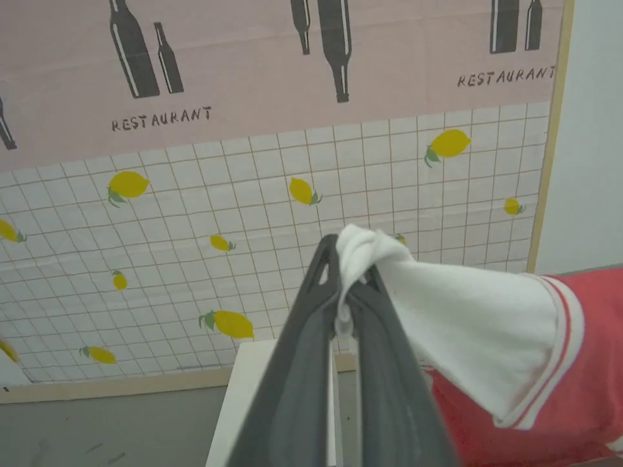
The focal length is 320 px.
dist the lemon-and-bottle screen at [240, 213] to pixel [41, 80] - 38.5 cm
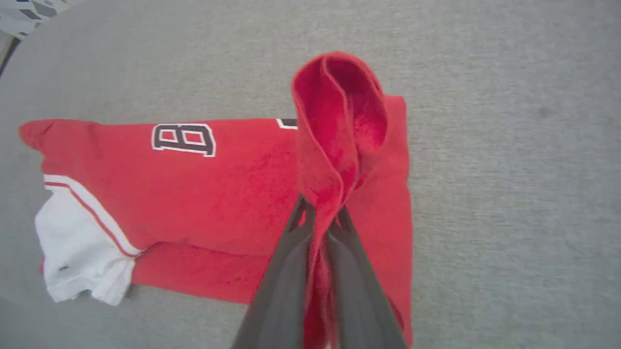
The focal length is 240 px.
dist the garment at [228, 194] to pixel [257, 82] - 9.4 cm
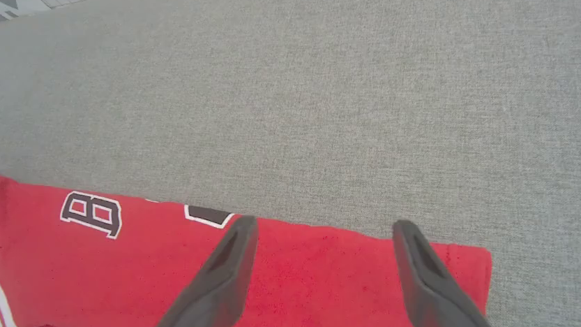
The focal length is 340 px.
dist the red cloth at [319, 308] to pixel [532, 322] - 10.3 cm
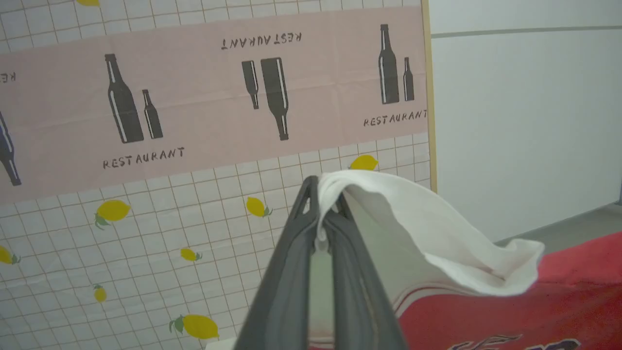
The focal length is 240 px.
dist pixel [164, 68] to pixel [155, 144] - 16.2 cm
